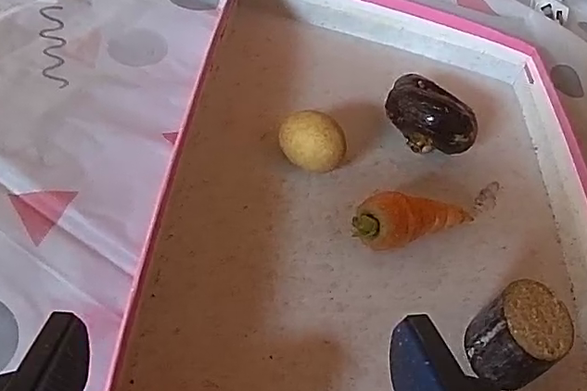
I'd like the real length of the dark wrinkled fruit at (425, 113), please. -> 44 millimetres
Is the small pale round fruit at (312, 138) small enough across to fit a 47 millimetres opening? Yes or no? -> yes
How far away from the viewer does the carrot at (389, 221) sit? -> 204 millimetres
